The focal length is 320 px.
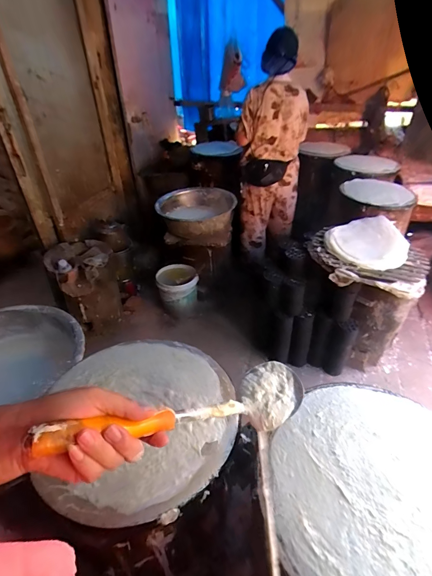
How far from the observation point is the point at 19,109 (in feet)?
4.893

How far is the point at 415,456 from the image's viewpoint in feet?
1.669

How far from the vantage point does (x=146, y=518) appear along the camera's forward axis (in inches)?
18.33

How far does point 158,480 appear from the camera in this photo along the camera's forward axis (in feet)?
1.640

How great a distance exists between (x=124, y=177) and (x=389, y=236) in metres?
2.100

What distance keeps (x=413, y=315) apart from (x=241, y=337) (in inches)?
47.83

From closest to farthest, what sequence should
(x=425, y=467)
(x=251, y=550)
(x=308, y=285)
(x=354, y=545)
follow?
(x=354, y=545), (x=425, y=467), (x=251, y=550), (x=308, y=285)

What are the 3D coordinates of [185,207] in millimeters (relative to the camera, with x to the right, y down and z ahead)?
(-219, -578, 2288)

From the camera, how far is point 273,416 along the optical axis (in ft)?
1.472

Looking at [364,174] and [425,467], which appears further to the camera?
[364,174]

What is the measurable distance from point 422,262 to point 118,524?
59.15 inches

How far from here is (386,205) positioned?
152.7cm

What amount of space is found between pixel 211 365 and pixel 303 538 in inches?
13.89

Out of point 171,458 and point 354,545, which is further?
point 171,458

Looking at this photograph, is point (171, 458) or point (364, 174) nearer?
point (171, 458)

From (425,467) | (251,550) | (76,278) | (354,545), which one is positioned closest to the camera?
(354,545)

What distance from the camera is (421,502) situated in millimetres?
453

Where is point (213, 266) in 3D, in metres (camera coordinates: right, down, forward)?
(-0.013, -0.142, 2.118)

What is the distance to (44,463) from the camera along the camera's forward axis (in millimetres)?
275

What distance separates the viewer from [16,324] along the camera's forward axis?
1.102 m

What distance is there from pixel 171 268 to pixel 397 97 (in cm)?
204.2

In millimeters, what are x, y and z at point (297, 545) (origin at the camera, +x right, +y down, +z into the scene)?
(109, 345, 428)

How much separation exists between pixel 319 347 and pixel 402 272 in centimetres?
54.7
